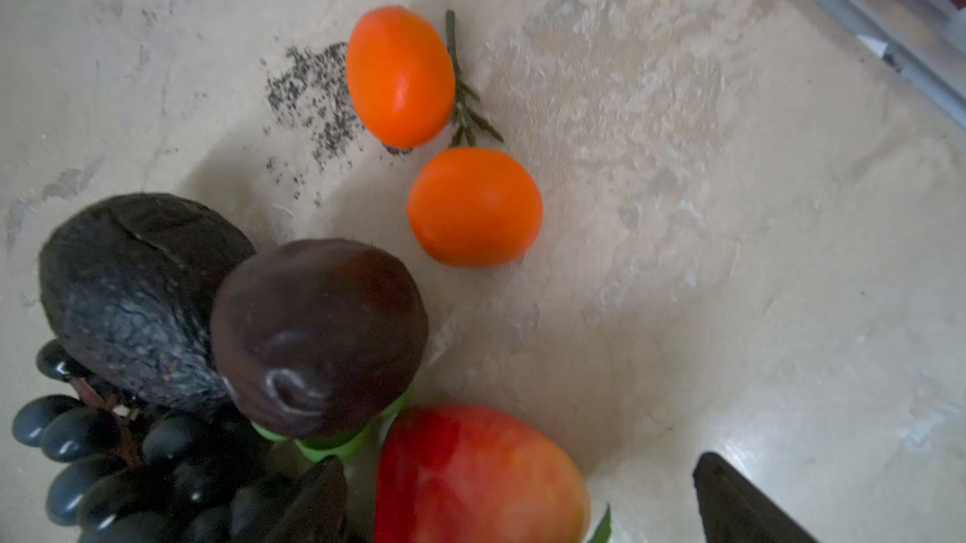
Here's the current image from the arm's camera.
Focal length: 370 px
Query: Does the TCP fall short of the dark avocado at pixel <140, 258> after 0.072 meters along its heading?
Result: no
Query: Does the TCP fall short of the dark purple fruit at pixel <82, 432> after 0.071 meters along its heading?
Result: no
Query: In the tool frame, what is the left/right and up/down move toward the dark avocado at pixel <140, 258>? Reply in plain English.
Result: To center the dark avocado at pixel <140, 258> on the tool axis, the gripper moves 11.7 centimeters to the left and 4.0 centimeters up.
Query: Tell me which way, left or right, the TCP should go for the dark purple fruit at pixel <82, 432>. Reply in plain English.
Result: With respect to the fingers, the dark purple fruit at pixel <82, 432> is located on the left.
